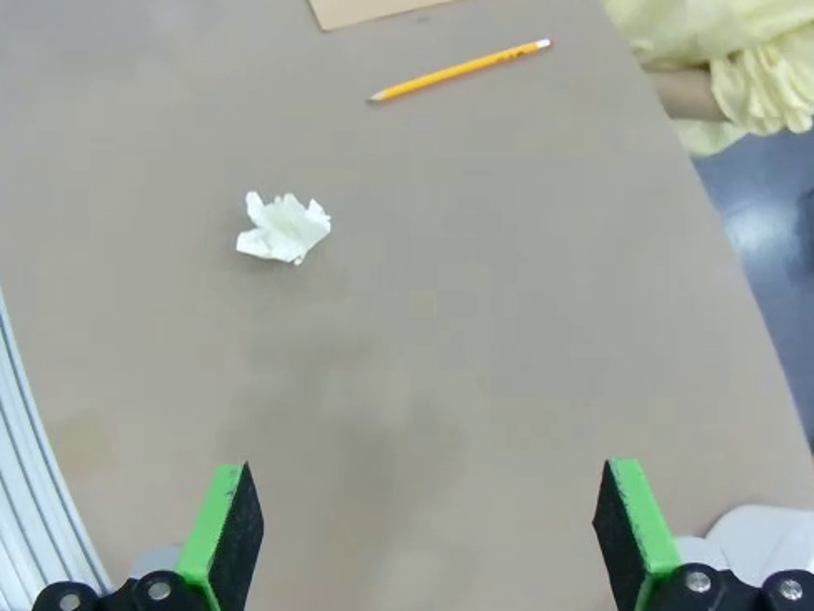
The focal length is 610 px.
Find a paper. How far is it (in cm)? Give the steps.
Position in the image: (291, 227)
Edges: (253, 221), (326, 236)
Apparent size = √((326 - 253)² + (236 - 221)²) = 75 px
Real size ≈ 5.4 cm
Distance from the camera = focal length × real size / apparent size = 610 × 5.4 / 75 = 43.9 cm
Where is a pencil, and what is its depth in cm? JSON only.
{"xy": [534, 47], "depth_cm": 50.5}
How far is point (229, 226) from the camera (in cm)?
42.8
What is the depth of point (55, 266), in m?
0.393
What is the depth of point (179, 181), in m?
0.425
